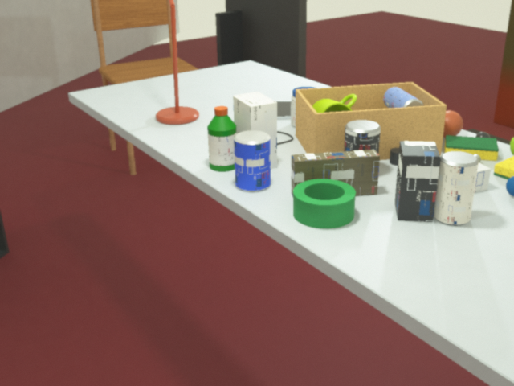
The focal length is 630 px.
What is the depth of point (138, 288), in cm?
218.9
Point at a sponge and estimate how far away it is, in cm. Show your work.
Pixel: (473, 146)
Edge pixels: (445, 146), (498, 149)
Span in pixels = √((498 − 445)² + (149 − 146)²) = 53 px
True span ≈ 11.4 cm
Distance = focal length × true span ÷ span in pixels = 630 × 11.4 ÷ 53 = 135.5 cm
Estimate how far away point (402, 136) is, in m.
1.409
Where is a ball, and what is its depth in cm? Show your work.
Pixel: (452, 124)
Edge pixels: (452, 111), (452, 135)
Span in pixels = 135 − 111 = 24 px
True span ≈ 5.8 cm
Distance = focal length × true span ÷ span in pixels = 630 × 5.8 ÷ 24 = 152.2 cm
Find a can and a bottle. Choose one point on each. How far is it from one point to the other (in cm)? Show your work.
Can: pixel (252, 161), depth ≈ 124.9 cm
Bottle: pixel (221, 141), depth ≈ 134.9 cm
Offset across the image ≈ 8.4 cm
Depth offset = 134.9 − 124.9 = 10.0 cm
Distance = √(offset across the image² + depth offset²) = √(8.4² + 10.0²) = 13.1 cm
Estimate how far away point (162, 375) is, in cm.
178.3
